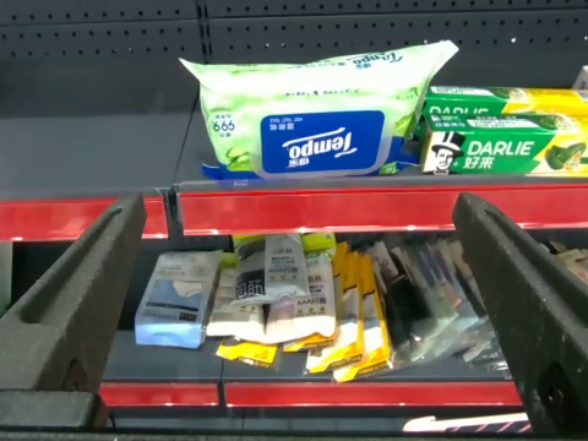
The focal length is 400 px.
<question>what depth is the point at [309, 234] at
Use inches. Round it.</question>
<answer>About 32in</answer>
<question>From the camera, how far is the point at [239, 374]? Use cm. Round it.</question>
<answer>About 68cm</answer>
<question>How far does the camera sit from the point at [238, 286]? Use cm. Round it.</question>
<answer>About 72cm</answer>
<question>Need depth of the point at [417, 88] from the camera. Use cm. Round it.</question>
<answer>About 30cm</answer>
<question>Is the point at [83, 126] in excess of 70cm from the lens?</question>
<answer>No</answer>
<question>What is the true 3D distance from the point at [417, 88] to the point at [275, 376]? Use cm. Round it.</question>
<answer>About 54cm</answer>
